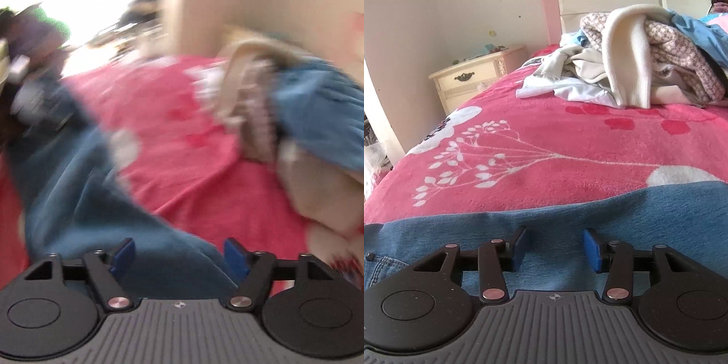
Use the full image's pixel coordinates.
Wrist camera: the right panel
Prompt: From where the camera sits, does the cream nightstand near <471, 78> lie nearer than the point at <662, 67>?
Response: Nope.

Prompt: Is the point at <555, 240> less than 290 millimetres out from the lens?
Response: Yep.

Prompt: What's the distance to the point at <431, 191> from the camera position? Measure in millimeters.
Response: 230 millimetres.

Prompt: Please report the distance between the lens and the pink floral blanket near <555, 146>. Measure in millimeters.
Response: 261 millimetres.

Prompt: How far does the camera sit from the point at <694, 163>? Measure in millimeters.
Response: 199 millimetres.

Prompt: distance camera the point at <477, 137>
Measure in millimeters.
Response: 311 millimetres.

